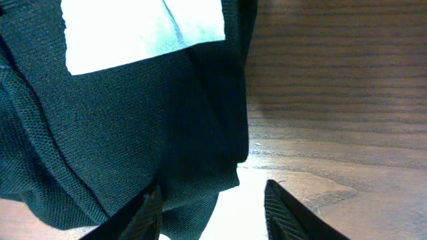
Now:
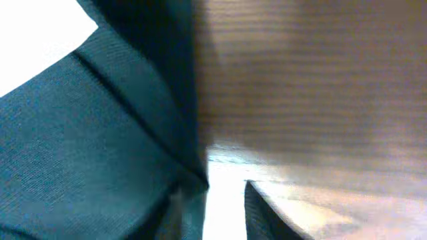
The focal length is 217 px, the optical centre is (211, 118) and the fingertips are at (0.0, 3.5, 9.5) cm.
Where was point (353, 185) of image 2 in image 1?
[348, 158]
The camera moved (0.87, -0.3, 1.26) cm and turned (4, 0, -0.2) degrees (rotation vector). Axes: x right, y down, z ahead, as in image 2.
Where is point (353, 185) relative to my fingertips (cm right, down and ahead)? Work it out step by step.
Match in image 1: (348, 158)
Lens distortion: small
Without the rotation = (348, 158) rotated by (-4, 0, 0.2) degrees = (350, 174)
Shift in y = 174 - 185 = -11 px
Pixels from centre = 174 - 118 = 56 px
Depth = (focal length * move down - pixels from centre * move ahead) / shift = (217 * (-0.3) - 56 * 1.26) / (-11) = (-65.1 - 70.56) / (-11) = -135.66 / (-11) = 12.3 cm
Right of the camera = (x - centre x) * depth / focal length = (353 - 211) * 12.3 / 217 = 8.0 cm
Down from the camera = (y - centre y) * depth / focal length = (185 - 118) * 12.3 / 217 = 3.8 cm
From the fingertips = (right, down, depth) - fingertips = (8.0, 3.8, 12.3) - (0.0, 3.5, 9.5) = (8.0, 0.3, 2.8) cm
Between the fingers? no
